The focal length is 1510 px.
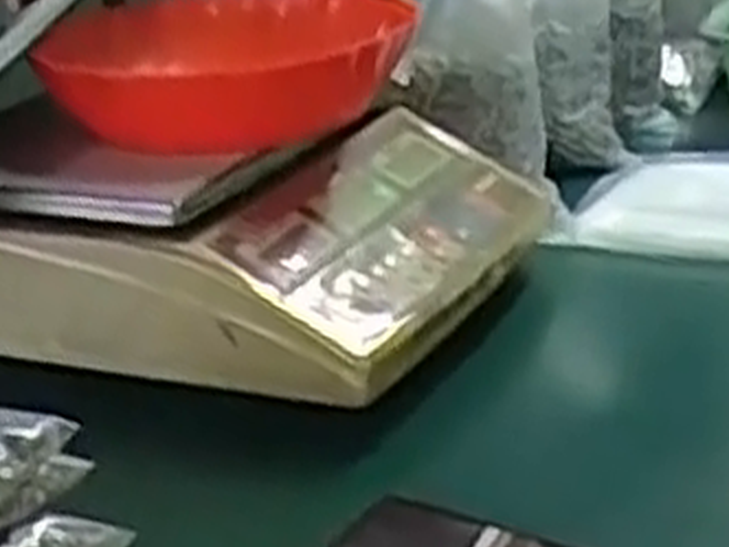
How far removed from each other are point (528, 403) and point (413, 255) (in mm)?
113

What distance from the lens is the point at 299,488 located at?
2.424 ft

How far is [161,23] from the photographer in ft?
2.906

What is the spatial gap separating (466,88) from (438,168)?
10.0 centimetres

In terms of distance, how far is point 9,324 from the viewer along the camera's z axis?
76.6cm

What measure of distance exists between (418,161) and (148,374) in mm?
218

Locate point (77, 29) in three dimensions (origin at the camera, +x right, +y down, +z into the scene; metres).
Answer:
(-0.159, -0.136, 0.834)

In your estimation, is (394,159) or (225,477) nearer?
(225,477)

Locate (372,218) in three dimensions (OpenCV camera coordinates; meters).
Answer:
(0.004, -0.029, 0.798)

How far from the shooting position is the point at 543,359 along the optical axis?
0.869 meters

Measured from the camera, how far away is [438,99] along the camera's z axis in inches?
37.17

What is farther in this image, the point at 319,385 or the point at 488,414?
the point at 488,414

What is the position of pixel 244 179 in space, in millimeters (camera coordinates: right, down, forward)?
(-61, -48, 770)

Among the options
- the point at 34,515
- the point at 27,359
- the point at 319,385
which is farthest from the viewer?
the point at 27,359

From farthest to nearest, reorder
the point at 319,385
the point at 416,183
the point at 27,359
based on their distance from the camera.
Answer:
the point at 416,183 → the point at 27,359 → the point at 319,385

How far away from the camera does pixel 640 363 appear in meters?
0.834

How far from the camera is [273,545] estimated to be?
0.765 metres

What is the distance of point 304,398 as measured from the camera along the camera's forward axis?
0.697 meters

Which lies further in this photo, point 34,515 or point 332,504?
point 332,504

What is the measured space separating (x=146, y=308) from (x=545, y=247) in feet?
0.961

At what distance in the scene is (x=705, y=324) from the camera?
0.861 m

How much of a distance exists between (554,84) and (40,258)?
0.417m

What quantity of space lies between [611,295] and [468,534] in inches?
13.35
